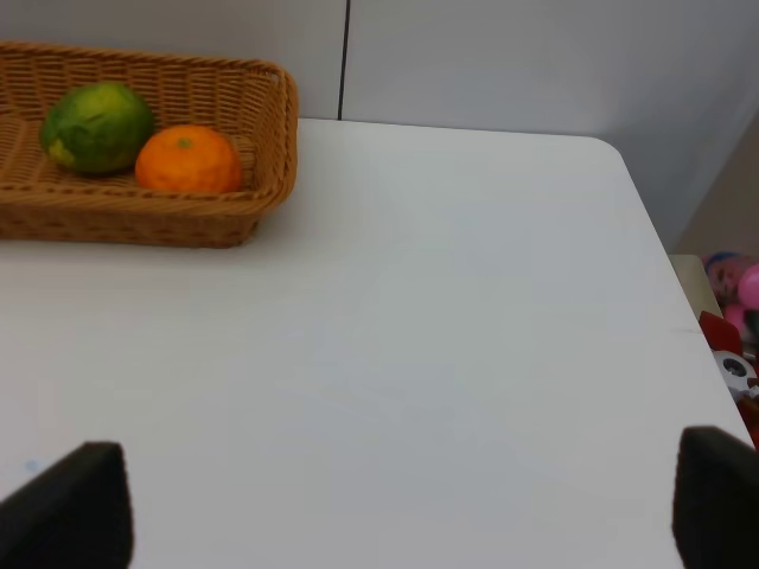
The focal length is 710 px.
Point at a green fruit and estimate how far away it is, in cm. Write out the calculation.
Position in the image: (96, 130)
Edges: (72, 168), (123, 86)
Size in the image = sqrt((123 - 72)^2 + (168 - 86)^2) = 97 px
Actual size ≈ 7.4 cm
Depth = focal length * actual size / size in the image = 710 * 7.4 / 97 = 54.2 cm
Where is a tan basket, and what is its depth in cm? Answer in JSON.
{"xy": [243, 97], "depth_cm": 63.5}
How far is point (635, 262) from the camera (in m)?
0.594
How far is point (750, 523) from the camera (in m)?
0.097
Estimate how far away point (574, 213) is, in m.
0.634
